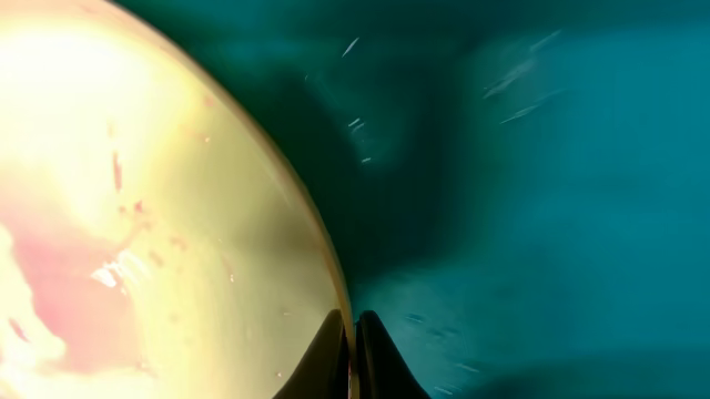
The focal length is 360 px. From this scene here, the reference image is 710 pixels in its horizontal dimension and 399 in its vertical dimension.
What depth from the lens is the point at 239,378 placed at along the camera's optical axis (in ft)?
0.367

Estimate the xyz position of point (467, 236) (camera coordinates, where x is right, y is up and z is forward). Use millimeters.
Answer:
(34, -11, 105)

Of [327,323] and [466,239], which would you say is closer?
[327,323]

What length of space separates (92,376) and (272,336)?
0.227ft

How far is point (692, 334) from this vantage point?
0.105m

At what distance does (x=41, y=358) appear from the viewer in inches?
4.89

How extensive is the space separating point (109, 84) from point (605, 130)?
0.434 ft

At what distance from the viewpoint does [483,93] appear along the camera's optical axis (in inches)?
3.67

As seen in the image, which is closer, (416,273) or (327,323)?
(327,323)

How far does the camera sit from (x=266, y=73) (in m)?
0.099

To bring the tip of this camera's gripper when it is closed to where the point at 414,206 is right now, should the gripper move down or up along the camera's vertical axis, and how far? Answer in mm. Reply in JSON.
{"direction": "up", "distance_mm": 32}

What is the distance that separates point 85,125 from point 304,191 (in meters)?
0.064

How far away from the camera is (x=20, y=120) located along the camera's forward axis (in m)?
0.105

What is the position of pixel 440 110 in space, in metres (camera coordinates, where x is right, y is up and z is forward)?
(0.024, 0.023, 0.096)

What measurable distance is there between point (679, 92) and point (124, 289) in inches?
6.42

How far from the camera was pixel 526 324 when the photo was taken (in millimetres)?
111

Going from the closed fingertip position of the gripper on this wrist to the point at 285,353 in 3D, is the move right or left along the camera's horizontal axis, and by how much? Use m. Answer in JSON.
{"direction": "left", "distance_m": 0.020}

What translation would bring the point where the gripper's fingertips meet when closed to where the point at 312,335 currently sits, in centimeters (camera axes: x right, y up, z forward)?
(-1.1, -0.6, 1.1)

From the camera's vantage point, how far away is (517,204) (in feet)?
0.330

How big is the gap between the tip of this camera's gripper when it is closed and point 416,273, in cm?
2.8

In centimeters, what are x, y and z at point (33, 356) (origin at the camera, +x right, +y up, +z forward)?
(-11.1, -5.5, 12.5)

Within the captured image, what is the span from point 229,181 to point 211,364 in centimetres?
5.9

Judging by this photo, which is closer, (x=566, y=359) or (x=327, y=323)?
(x=327, y=323)

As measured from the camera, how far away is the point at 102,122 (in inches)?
3.93

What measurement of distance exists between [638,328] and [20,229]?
0.195 meters
